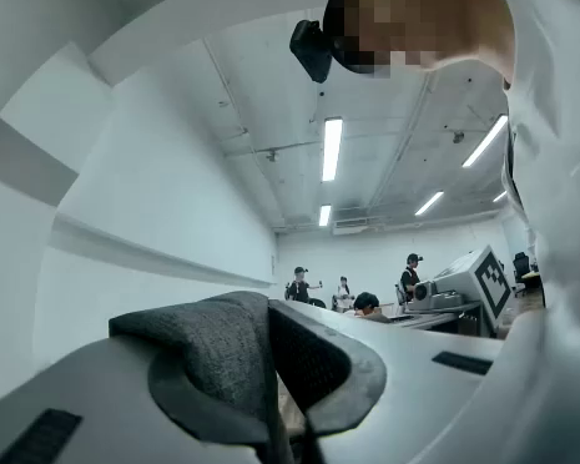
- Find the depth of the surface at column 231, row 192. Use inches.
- Around 106.6 in.
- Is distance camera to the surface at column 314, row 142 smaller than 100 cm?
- No.
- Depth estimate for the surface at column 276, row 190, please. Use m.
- Around 4.013 m.
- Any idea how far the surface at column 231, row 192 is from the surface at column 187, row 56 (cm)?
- Around 186.5 cm.
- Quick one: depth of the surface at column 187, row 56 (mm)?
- Around 1151 mm.
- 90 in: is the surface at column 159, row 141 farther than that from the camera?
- No.
